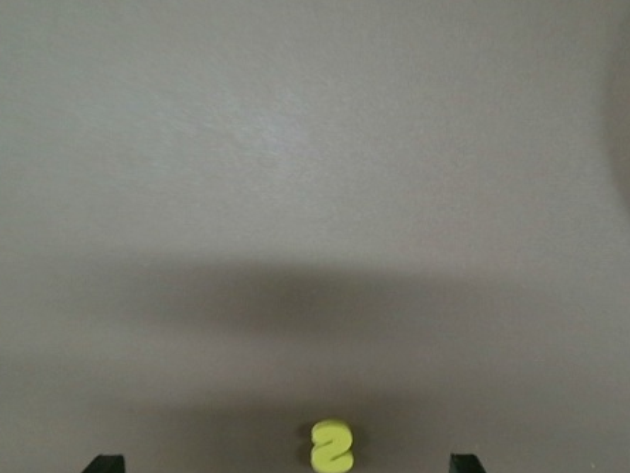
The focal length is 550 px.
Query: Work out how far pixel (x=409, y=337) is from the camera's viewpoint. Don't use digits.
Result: twenty-seven centimetres
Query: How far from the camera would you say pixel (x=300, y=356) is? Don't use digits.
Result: twenty-six centimetres
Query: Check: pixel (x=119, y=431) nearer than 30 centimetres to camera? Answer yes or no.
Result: yes
